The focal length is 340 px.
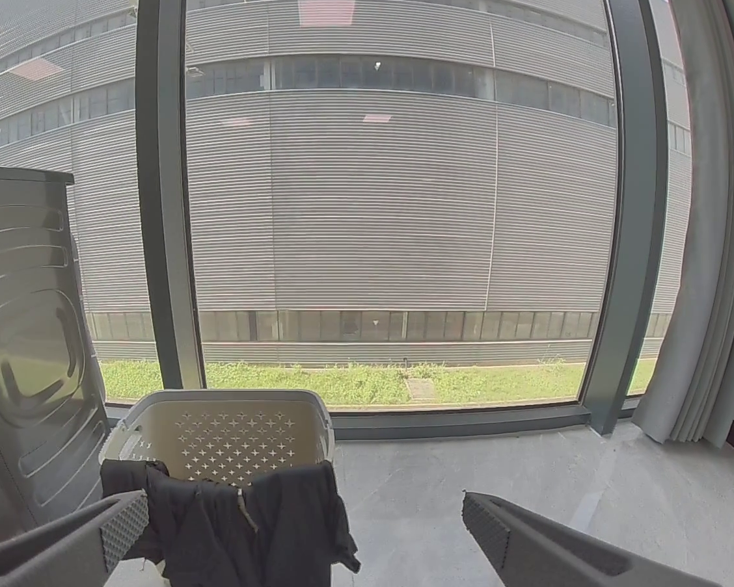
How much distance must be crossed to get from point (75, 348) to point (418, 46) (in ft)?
3.851

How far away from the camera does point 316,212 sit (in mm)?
915

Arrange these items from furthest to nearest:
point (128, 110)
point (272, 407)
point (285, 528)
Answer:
point (128, 110) > point (272, 407) > point (285, 528)

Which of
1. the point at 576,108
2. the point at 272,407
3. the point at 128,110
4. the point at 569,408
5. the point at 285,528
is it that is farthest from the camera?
the point at 569,408

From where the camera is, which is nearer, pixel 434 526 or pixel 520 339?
pixel 434 526

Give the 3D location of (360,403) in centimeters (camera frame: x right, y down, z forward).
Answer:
(-1.6, 35.6, 107.3)

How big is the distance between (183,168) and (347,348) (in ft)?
2.332

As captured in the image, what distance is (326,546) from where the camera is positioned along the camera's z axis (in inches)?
16.23

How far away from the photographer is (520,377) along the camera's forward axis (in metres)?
1.145

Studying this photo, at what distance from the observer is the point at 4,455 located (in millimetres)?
332

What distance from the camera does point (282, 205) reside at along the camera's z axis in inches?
35.31

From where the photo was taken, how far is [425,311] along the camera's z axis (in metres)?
1.032

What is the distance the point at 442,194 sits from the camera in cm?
95.8

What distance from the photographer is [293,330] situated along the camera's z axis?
3.221 feet

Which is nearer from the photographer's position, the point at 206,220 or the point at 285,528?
the point at 285,528

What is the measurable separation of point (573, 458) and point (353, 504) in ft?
2.395

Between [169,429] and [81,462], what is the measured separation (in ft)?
0.888

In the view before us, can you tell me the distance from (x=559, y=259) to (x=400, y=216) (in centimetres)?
55.2

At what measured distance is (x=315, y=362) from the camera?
101.6 centimetres

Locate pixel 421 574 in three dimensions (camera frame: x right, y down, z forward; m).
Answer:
(0.141, 0.571, 0.571)

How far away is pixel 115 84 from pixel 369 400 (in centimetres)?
126.4

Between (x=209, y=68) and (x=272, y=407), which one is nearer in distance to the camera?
(x=272, y=407)

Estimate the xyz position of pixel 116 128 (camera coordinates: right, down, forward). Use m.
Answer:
(-0.696, -0.505, 0.765)
